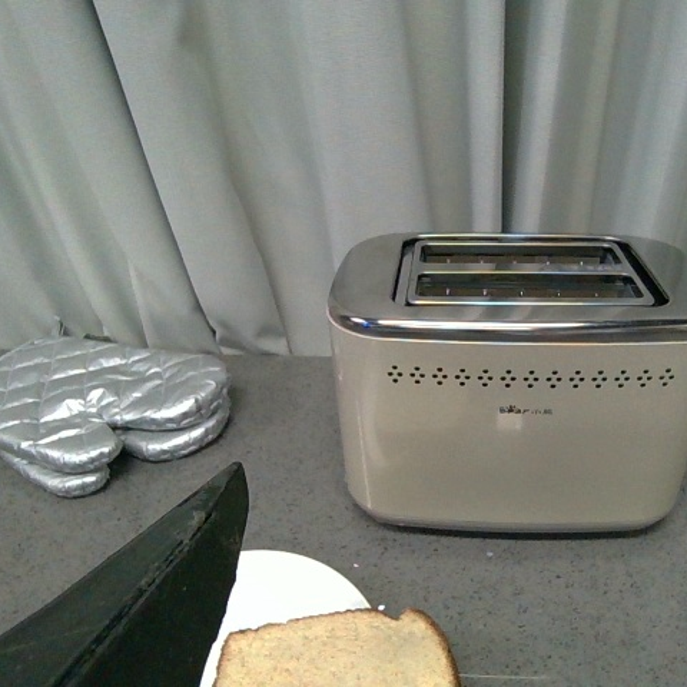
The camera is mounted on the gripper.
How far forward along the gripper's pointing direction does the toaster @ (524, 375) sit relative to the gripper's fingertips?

around 20.6 cm

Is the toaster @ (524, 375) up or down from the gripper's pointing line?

down

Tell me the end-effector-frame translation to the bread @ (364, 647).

4.1 cm left, then 22.8 cm down, then 11.2 cm forward

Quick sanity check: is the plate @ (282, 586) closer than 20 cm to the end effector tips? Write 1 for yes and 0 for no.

0

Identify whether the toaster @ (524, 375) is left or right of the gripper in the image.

right

